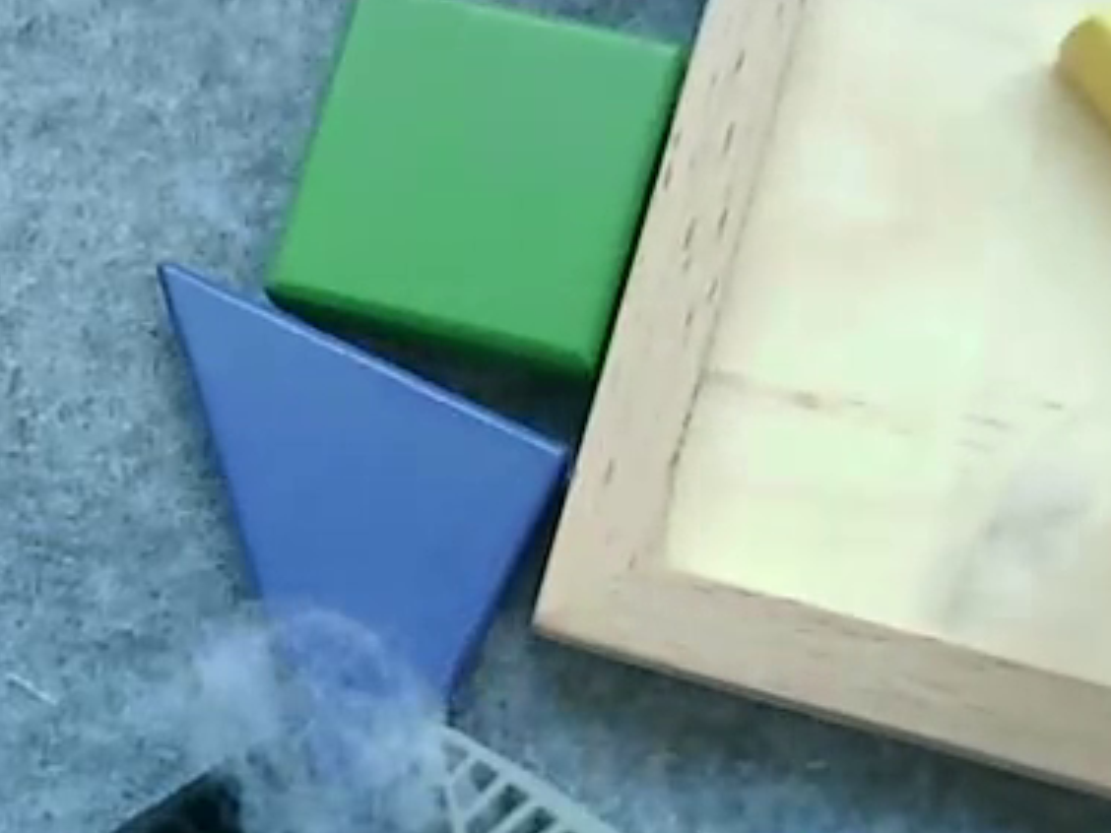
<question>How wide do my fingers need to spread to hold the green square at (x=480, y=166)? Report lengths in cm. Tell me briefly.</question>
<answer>For the green square at (x=480, y=166), the width is 3.4 cm.</answer>
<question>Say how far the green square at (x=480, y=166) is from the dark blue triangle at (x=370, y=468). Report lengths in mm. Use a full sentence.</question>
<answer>The distance separating the green square at (x=480, y=166) and the dark blue triangle at (x=370, y=468) is roughly 32 mm.</answer>
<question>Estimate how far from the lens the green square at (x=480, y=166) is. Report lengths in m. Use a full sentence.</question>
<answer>The green square at (x=480, y=166) is at a depth of 0.133 m.</answer>
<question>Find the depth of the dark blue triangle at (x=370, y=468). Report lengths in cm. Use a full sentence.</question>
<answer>From where the picture was taken, the dark blue triangle at (x=370, y=468) is about 13.1 cm away.</answer>
